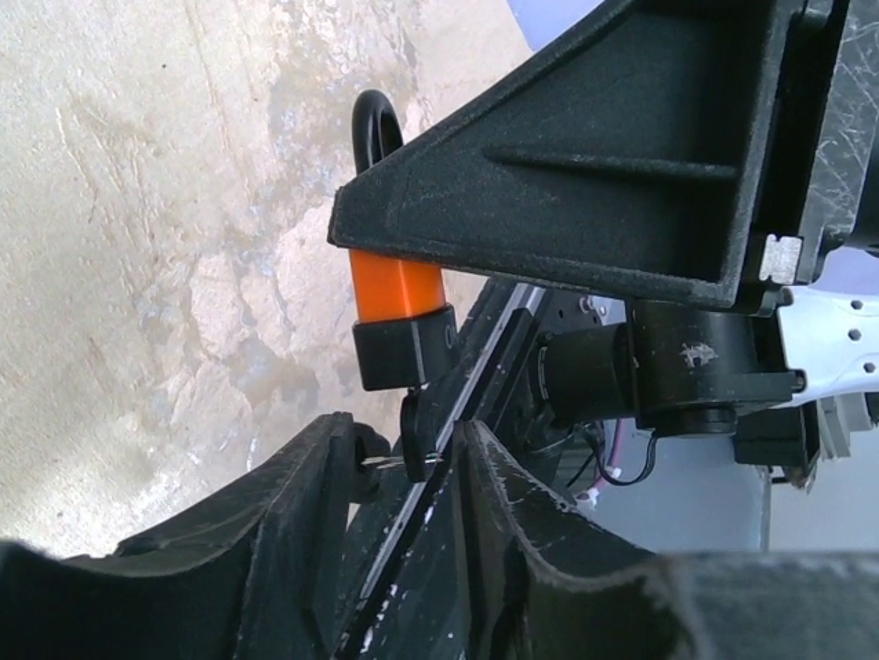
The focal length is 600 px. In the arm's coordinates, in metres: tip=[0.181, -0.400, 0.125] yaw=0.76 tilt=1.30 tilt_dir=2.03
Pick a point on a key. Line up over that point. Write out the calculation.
Key: pixel (418, 432)
Going straight down, the gripper lands at: (183, 465)
Error right in the picture ≈ -0.005 m (measured in the arm's xy plane; from this camera angle, the point appears right of the landing spot)
Error up in the picture ≈ -0.002 m
Picture right, in the arm's axes = (cos(yaw), sin(yaw)) = (cos(0.76), sin(0.76)) = (0.725, 0.689)
Picture up, in the arm's axes = (-sin(yaw), cos(yaw)) = (-0.689, 0.725)
Move = error right × picture right + error up × picture up = -0.005 × (0.725, 0.689) + (-0.002) × (-0.689, 0.725) = (-0.002, -0.005) m
New position = tip + move = (0.181, -0.400) + (-0.002, -0.005) = (0.179, -0.405) m
Distance to move = √((-0.002)² + (-0.005)²) = 0.005 m
Lined up to begin with (within 0.02 m)? 0.005 < 0.02, so yes
